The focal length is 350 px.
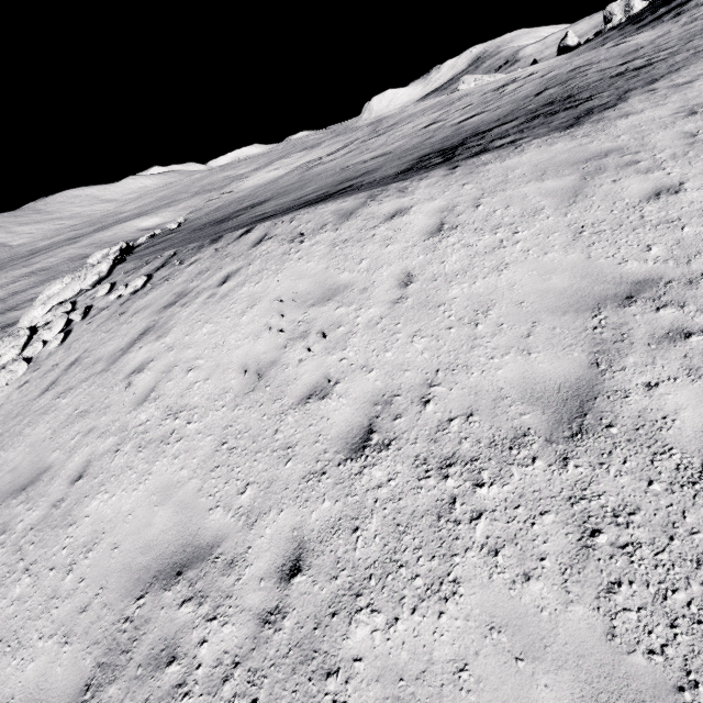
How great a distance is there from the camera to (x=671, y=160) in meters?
5.75

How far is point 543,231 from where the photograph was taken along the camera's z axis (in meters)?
5.43

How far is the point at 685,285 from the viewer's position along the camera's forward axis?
13.1 feet

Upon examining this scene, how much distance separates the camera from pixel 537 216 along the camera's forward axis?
571cm

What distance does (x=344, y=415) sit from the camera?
14.3ft

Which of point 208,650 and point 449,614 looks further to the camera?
point 208,650

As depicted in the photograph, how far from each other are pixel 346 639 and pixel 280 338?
4057 mm

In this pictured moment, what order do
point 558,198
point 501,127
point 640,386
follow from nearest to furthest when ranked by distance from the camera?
point 640,386, point 558,198, point 501,127

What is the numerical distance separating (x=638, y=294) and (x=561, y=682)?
387 centimetres

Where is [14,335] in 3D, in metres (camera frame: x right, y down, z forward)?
(-11.69, -0.55, 12.20)

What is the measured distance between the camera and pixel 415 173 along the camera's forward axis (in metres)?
9.16

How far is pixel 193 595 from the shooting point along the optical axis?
11.5ft

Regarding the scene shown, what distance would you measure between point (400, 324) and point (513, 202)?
3.22 metres

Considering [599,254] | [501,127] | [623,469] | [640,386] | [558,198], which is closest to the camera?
[623,469]

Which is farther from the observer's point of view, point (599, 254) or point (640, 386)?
point (599, 254)

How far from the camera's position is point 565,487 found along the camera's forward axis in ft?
9.85

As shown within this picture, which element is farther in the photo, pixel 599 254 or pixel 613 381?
pixel 599 254

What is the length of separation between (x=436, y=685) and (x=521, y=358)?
3058mm

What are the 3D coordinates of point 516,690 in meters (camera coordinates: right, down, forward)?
(1.09, 2.23, 2.32)

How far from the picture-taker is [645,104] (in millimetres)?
8070

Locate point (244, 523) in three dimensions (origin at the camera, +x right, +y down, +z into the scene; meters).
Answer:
(-1.16, 1.87, 3.82)

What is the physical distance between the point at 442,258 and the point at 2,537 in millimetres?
7920

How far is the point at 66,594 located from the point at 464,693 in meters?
4.41
